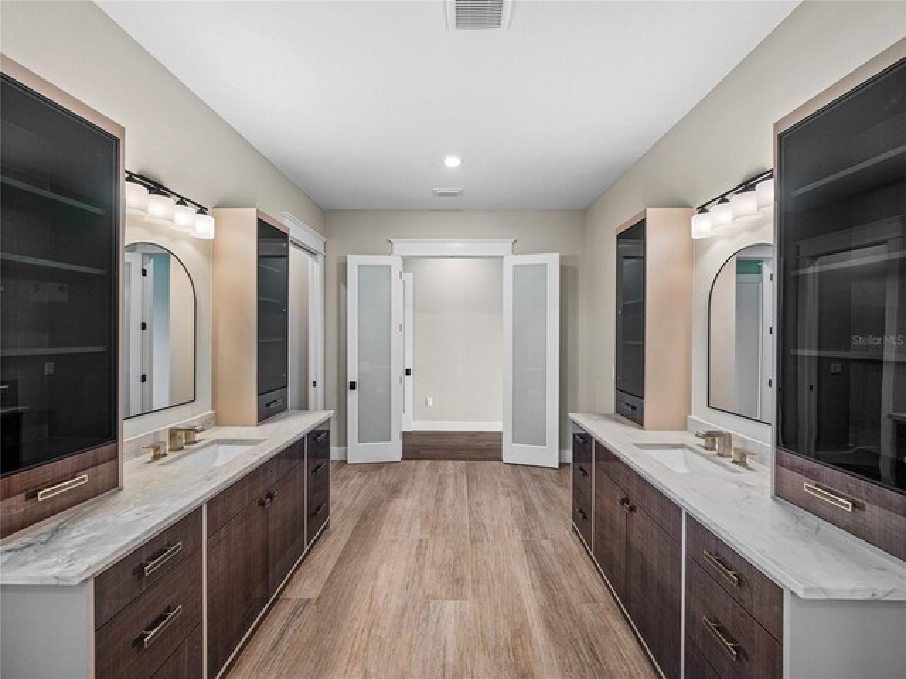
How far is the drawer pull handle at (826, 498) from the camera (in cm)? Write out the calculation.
Edge pixels: (803, 485), (854, 509)
Physical size: about 16.7 cm
Apparent size = sqrt((854 - 803)^2 + (509 - 485)^2) = 56 px
Focal length: about 440 px
Distance from the camera = focal length * physical size / apparent size = 440 * 16.7 / 56 = 131.2 cm
